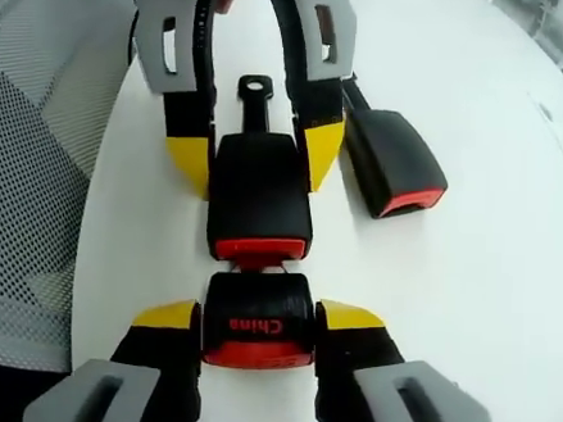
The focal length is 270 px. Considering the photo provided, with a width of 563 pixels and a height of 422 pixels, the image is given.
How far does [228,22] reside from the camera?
261 millimetres

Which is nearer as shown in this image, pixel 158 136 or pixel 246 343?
pixel 246 343

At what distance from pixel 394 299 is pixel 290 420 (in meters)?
0.092

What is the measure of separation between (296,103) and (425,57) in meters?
0.254

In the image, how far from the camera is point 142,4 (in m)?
0.077

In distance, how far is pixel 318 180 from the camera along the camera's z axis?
15.5cm

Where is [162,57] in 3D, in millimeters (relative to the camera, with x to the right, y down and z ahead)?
(-50, -67, 96)

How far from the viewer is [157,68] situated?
0.325 ft

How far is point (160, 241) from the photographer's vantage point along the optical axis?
150 millimetres

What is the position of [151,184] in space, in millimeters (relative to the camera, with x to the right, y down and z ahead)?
(-86, -17, 165)

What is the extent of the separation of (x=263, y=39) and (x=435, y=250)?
0.848ft

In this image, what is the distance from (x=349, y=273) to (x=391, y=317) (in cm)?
4.0

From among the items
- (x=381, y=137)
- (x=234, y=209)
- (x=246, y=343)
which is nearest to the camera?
(x=246, y=343)

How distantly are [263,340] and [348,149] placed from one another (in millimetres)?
134

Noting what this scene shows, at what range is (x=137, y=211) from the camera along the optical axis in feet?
0.514

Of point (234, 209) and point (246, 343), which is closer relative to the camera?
point (246, 343)

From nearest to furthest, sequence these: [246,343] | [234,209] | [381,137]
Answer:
1. [246,343]
2. [234,209]
3. [381,137]

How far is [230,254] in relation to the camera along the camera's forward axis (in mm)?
133

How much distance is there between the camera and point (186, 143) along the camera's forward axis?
0.127 metres

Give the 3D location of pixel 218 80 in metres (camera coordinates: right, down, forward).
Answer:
(-0.053, -0.114, 0.214)

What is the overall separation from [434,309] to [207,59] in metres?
0.195

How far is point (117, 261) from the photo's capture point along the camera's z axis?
0.464 ft
